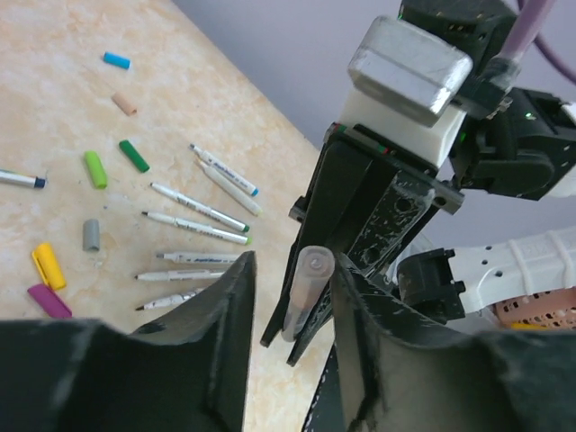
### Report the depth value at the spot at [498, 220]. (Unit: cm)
Somewhere near 68.7 centimeters.

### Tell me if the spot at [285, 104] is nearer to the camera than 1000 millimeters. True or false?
True

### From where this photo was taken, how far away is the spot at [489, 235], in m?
0.707 meters or so.

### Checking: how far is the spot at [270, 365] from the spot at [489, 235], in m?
That's roughly 0.547 meters.

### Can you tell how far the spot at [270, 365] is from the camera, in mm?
It's about 381 millimeters away.

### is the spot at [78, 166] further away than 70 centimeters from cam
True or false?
False

